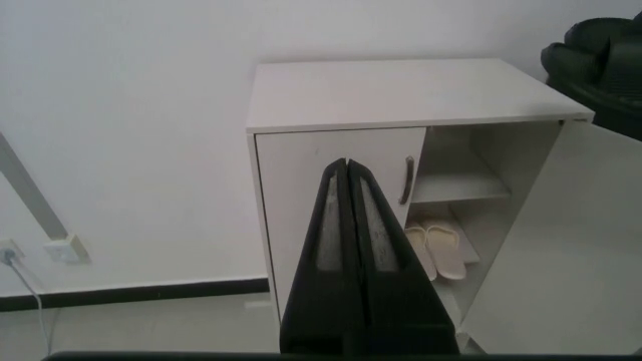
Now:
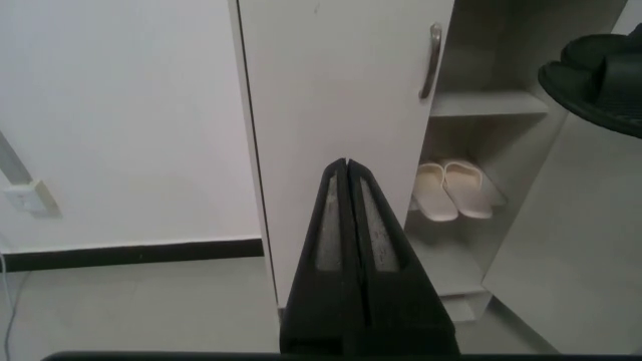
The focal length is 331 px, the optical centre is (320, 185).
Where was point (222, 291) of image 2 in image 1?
[233, 325]
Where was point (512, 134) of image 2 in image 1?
[483, 204]
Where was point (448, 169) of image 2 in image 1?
[430, 231]
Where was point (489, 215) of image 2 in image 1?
[462, 275]
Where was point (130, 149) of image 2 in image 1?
[154, 210]
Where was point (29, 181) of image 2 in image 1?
[66, 235]
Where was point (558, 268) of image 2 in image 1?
[518, 322]
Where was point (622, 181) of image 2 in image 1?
[562, 265]
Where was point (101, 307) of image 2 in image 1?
[127, 341]
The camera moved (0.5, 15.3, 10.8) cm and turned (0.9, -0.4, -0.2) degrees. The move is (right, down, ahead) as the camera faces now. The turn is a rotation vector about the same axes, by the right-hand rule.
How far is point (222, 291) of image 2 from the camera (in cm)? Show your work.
Same point in image 1: (233, 325)
Lens distortion: small
With the camera's turn undone = (233, 325) rotated by (-0.9, 0.4, 0.2) degrees = (234, 331)
Shift in y = 331 - 291 = 40 px
Pixels from centre = 331 - 185 = 146 px
Depth = (focal length × move down - pixels from centre × move ahead) / shift = (331 × 15.3 - 146 × 10.8) / 40 = (5064.3 - 1576.8) / 40 = 3487.5 / 40 = 87.2 cm
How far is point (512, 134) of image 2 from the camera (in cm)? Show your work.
Same point in image 1: (483, 204)
Lens distortion: small
With the camera's turn undone = (483, 204) rotated by (-0.9, 0.4, 0.2) degrees = (486, 210)
Shift in y = 210 - 134 = 76 px
Pixels from centre = 210 - 185 = 25 px
Depth = (focal length × move down - pixels from centre × move ahead) / shift = (331 × 15.3 - 25 × 10.8) / 76 = (5064.3 - 270) / 76 = 4794.3 / 76 = 63.1 cm
